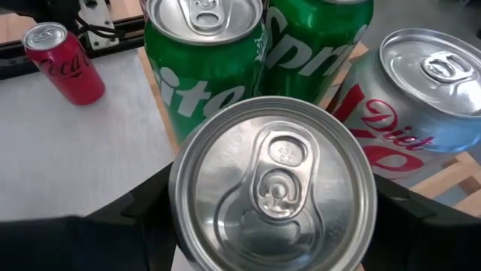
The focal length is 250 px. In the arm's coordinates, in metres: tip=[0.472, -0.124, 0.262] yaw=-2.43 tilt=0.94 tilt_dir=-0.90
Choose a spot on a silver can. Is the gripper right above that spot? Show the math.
Silver can: at (274, 181)
Where the gripper would land: (262, 177)
Error right in the image ≈ -0.001 m
Error up in the image ≈ -0.015 m
Image right, in the arm's axes = (cos(yaw), sin(yaw)) = (cos(-2.43), sin(-2.43)) = (-0.757, -0.653)
Image up, in the arm's axes = (-sin(yaw), cos(yaw)) = (0.653, -0.757)
Move = error right · image right + error up · image up = -0.001 · (-0.757, -0.653) + (-0.015) · (0.653, -0.757) = (-0.009, 0.012) m
New position = tip + move = (0.472, -0.124) + (-0.009, 0.012) = (0.463, -0.112) m
Length of the move = √((-0.009)² + 0.012²) = 0.015 m
Lined up (within 0.02 m)? 0.015 < 0.02, so yes
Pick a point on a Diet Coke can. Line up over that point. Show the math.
Diet Coke can: at (410, 98)
Where the gripper would land: (262, 177)
Error right in the image ≈ 0.058 m
Error up in the image ≈ 0.023 m
Image right, in the arm's axes = (cos(yaw), sin(yaw)) = (cos(-2.43), sin(-2.43)) = (-0.757, -0.653)
Image up, in the arm's axes = (-sin(yaw), cos(yaw)) = (0.653, -0.757)
Move = error right · image right + error up · image up = 0.058 · (-0.757, -0.653) + 0.023 · (0.653, -0.757) = (-0.029, -0.055) m
New position = tip + move = (0.472, -0.124) + (-0.029, -0.055) = (0.443, -0.179) m
Length of the move = √((-0.029)² + (-0.055)²) = 0.062 m
Already lined up (within 0.02 m)? 0.062 ≥ 0.02, so no
